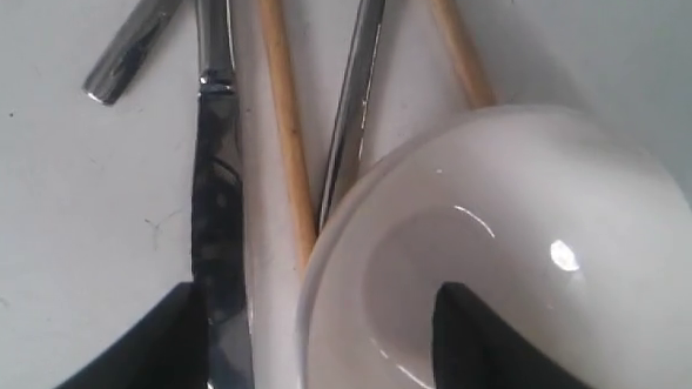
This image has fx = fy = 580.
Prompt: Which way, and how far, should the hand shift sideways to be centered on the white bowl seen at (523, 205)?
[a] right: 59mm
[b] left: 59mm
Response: [a]

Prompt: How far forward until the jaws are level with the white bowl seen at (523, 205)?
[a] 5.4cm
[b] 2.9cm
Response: [a]

